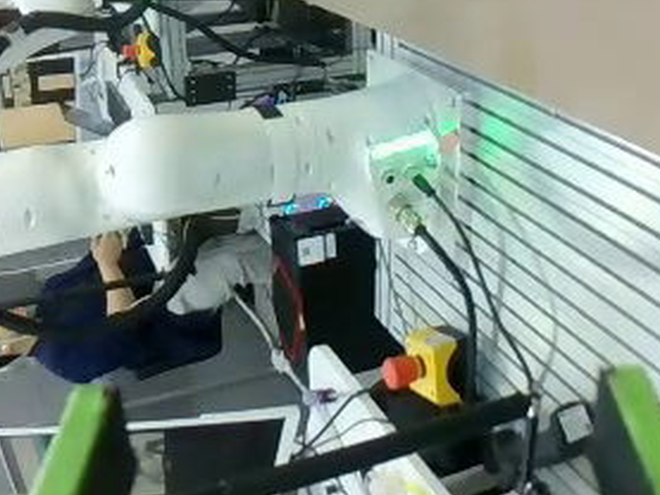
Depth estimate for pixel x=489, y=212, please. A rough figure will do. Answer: 92 cm
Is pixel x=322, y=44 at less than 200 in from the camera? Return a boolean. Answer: true
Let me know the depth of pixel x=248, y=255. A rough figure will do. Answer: 281 cm
